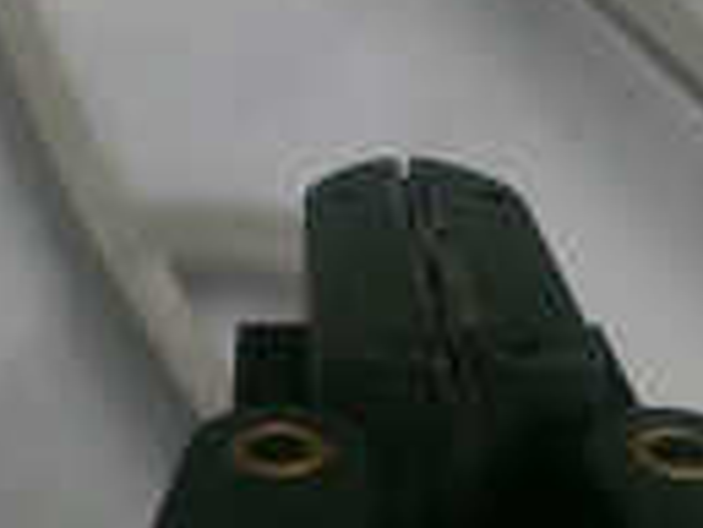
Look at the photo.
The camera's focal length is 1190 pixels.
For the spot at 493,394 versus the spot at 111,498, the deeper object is the spot at 111,498.
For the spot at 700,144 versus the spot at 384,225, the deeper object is the spot at 700,144.
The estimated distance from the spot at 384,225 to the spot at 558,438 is 3.0 centimeters.
